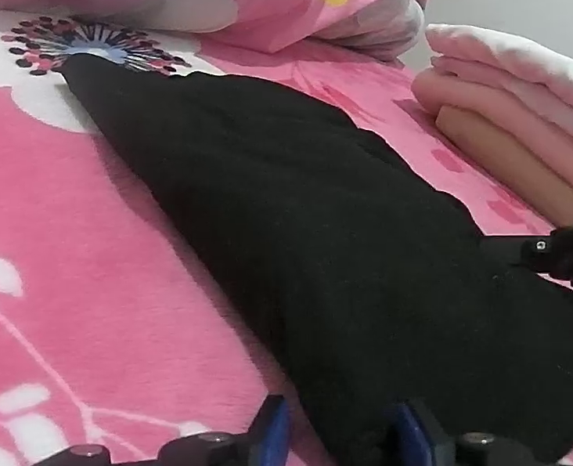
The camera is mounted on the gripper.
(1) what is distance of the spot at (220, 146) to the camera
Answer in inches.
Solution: About 9.9 inches from the camera.
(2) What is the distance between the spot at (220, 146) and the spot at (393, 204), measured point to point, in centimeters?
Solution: Approximately 8.1 centimeters.
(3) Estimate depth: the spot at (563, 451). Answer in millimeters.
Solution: The camera is 180 millimeters from the spot at (563, 451).
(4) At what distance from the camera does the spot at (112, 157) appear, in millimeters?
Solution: I'd estimate 254 millimeters.
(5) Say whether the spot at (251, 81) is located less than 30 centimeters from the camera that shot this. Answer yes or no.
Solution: no
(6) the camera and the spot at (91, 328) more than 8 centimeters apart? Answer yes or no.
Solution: yes
